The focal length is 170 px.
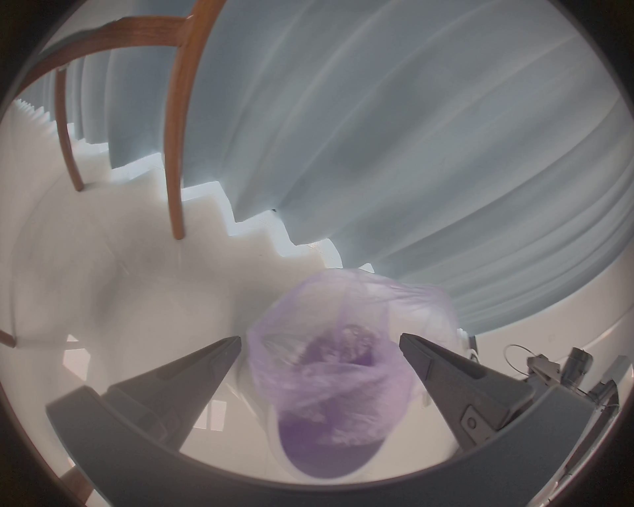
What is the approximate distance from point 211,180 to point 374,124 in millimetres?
420

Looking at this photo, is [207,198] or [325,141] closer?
[325,141]

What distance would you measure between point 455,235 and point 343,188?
0.394 m

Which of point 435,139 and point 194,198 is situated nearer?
point 435,139

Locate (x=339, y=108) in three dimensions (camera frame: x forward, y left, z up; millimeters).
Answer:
(240, -40, 253)

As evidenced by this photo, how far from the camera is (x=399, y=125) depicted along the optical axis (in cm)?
22.9

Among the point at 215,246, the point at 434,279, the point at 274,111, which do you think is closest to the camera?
the point at 274,111

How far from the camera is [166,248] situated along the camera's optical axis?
306 mm

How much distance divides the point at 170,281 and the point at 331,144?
44.3cm

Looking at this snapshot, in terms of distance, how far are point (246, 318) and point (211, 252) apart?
177mm

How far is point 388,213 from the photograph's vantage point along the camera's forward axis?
433 mm

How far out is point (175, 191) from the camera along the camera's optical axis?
215mm

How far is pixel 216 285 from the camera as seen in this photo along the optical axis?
0.350m

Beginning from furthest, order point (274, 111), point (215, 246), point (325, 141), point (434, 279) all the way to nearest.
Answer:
point (434, 279), point (215, 246), point (325, 141), point (274, 111)

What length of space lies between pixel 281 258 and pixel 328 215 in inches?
7.62

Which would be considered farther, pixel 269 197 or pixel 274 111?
pixel 269 197

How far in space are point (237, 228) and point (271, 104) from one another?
315 millimetres

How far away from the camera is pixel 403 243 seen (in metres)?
0.426

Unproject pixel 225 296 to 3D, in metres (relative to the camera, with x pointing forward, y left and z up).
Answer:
(0.351, 0.205, -0.096)

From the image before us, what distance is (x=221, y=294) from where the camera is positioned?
13.70 inches

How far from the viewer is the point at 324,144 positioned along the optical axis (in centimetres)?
31.6

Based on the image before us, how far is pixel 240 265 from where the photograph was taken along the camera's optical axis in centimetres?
40.6

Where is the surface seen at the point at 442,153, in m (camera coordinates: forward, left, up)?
(0.277, -0.265, 0.211)
